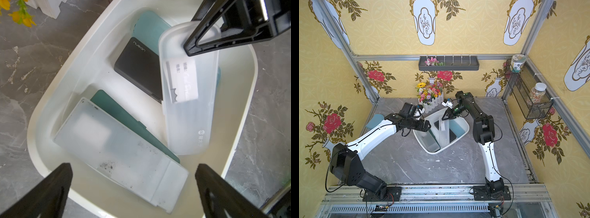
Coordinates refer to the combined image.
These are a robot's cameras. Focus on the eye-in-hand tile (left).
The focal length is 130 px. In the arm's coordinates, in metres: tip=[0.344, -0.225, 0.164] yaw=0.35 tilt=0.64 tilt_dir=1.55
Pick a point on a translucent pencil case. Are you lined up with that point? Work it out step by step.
Translucent pencil case: pixel (189, 108)
Going straight down, the gripper lands at: (113, 141)
Gap right in the picture ~ 0.115 m
Gap up in the picture ~ 0.045 m
Picture right, in the arm's axes = (cos(yaw), sin(yaw)) = (cos(0.35), sin(0.35)) = (0.939, 0.343)
Picture up, in the arm's axes = (-sin(yaw), cos(yaw)) = (-0.343, 0.939)
Move = gap right * picture right + gap up * picture up = 0.115 * (0.939, 0.343) + 0.045 * (-0.343, 0.939) = (0.093, 0.082) m
New position = tip + move = (0.344, -0.225) + (0.093, 0.082) = (0.437, -0.143) m
Distance to move = sqrt(0.093**2 + 0.082**2) = 0.124 m
Lined up (within 0.02 m)? 0.124 >= 0.02, so no
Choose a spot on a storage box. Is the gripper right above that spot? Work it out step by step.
Storage box: pixel (251, 72)
Going straight down, the gripper lands at: (113, 141)
Gap right in the picture ~ 0.260 m
Gap up in the picture ~ 0.112 m
Picture right, in the arm's axes = (cos(yaw), sin(yaw)) = (cos(0.35), sin(0.35)) = (0.939, 0.343)
Picture up, in the arm's axes = (-sin(yaw), cos(yaw)) = (-0.343, 0.939)
Move = gap right * picture right + gap up * picture up = 0.260 * (0.939, 0.343) + 0.112 * (-0.343, 0.939) = (0.206, 0.194) m
New position = tip + move = (0.344, -0.225) + (0.206, 0.194) = (0.550, -0.031) m
Distance to move = sqrt(0.206**2 + 0.194**2) = 0.283 m
Lined up (within 0.02 m)? 0.283 >= 0.02, so no
